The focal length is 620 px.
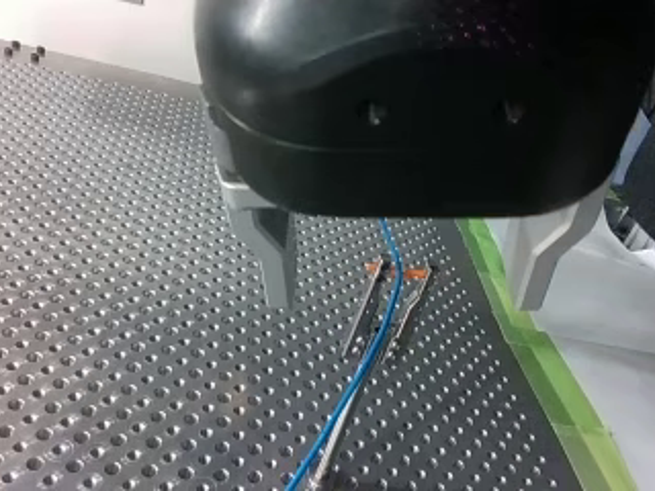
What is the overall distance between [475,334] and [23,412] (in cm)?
36.1

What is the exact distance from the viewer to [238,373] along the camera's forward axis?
0.44m

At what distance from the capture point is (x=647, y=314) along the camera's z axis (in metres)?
0.70

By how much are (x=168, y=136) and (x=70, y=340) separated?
349 millimetres

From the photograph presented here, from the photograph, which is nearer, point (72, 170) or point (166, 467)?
point (166, 467)

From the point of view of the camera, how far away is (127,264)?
50.7 cm

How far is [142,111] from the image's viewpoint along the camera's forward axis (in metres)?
0.76

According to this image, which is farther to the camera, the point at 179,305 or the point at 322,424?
the point at 179,305

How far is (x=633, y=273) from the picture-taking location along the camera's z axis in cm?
80.7

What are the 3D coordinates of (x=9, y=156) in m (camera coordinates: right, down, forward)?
(-0.294, -0.082, 0.596)

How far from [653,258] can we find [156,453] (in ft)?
2.51

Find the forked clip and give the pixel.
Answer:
[371, 303]

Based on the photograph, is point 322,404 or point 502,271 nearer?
point 322,404

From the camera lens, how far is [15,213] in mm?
526

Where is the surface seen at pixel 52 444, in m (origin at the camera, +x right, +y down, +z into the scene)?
(-0.154, 0.112, 0.355)

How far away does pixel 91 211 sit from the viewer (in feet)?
1.83

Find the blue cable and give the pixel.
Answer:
(367,359)

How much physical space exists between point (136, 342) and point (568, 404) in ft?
1.13

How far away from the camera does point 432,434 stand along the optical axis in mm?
435
